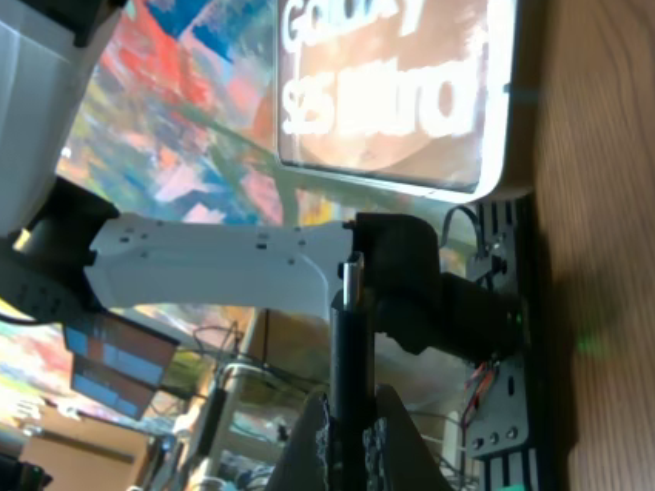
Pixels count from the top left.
depth at pixel (71, 36): 24.1 cm.
closer to camera (pixel (191, 233) vs pixel (272, 219)): Pixel (191, 233).
pixel (256, 460) z distance from camera: 151.0 cm.
pixel (376, 231) distance to camera: 37.5 cm.
pixel (329, 268) depth estimate: 36.5 cm.
range to pixel (604, 63): 46.1 cm.
estimated 3D distance, pixel (272, 219) to pixel (329, 268): 90.6 cm.
